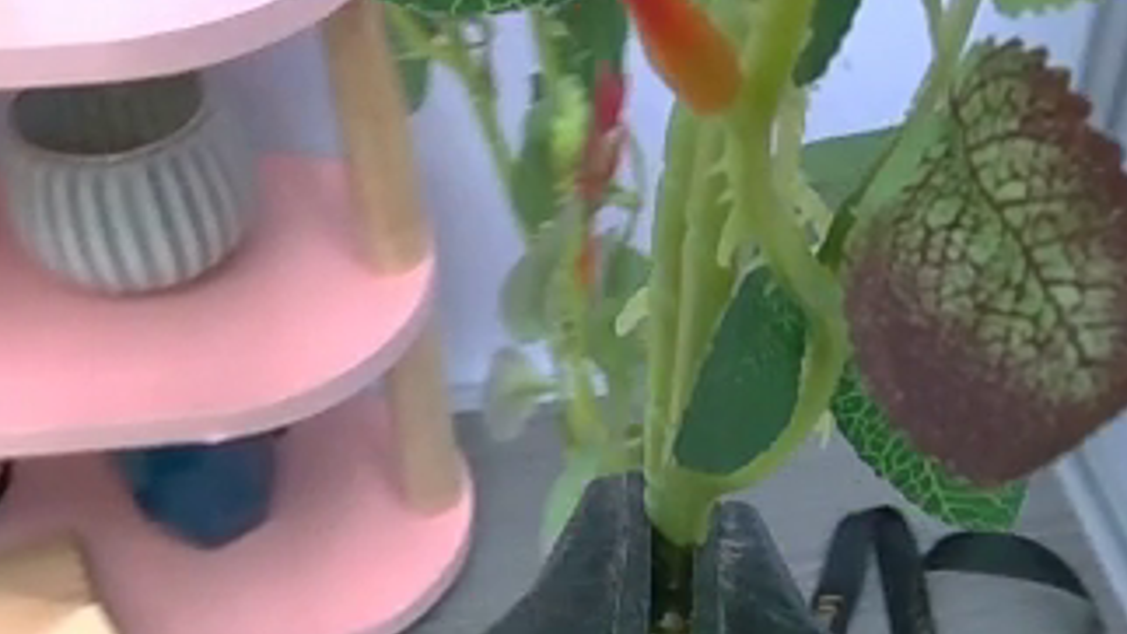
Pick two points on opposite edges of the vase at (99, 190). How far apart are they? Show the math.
Actual size ≈ 9.7 cm
Edges: (9, 200), (256, 174)
Apparent size = sqrt((256 - 9)^2 + (200 - 174)^2) = 248 px
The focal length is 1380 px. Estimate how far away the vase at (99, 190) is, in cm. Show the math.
Distance from the camera = focal length * actual size / apparent size = 1380 * 9.7 / 248 = 54.0 cm
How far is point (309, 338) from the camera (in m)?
0.570
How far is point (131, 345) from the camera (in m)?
0.565
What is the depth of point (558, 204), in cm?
25.6
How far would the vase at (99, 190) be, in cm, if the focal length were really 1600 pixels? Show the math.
Distance from the camera = focal length * actual size / apparent size = 1600 * 9.7 / 248 = 62.6 cm
